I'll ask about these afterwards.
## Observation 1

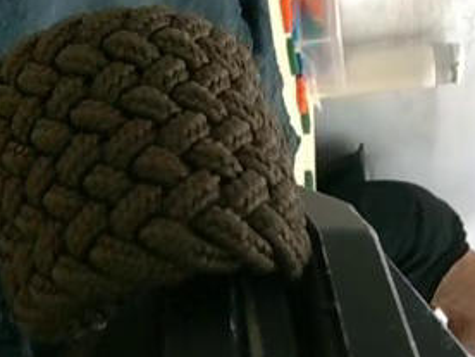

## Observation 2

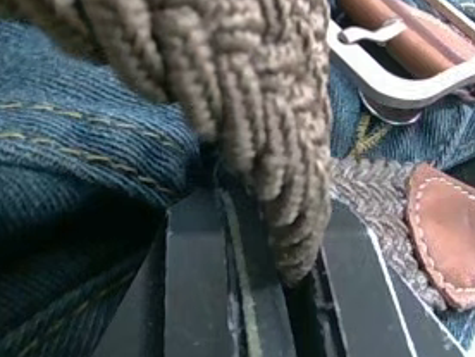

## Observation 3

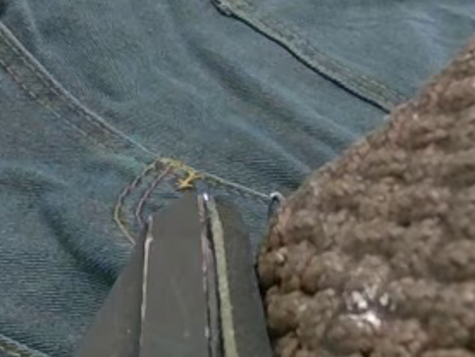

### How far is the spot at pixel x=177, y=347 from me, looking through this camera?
The spot at pixel x=177, y=347 sits about 6.2cm away.

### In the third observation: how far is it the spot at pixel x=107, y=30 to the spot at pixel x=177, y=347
The distance is about 22.1cm.

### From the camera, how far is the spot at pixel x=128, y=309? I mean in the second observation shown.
The depth is 6.8cm.

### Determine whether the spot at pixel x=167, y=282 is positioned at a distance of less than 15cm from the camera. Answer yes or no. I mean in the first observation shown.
Yes.

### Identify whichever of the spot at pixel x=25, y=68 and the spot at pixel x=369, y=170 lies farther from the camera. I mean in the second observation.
The more distant is the spot at pixel x=369, y=170.

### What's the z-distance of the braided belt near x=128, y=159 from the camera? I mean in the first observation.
6.5cm, roughly.

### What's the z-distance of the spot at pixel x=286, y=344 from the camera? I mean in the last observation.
6.2cm or so.

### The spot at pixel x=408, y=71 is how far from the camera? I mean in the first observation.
About 94.4cm.

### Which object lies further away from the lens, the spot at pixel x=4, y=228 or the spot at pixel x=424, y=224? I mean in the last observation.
It's the spot at pixel x=4, y=228.

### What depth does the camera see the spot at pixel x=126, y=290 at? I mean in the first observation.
The spot at pixel x=126, y=290 sits about 6.3cm away.

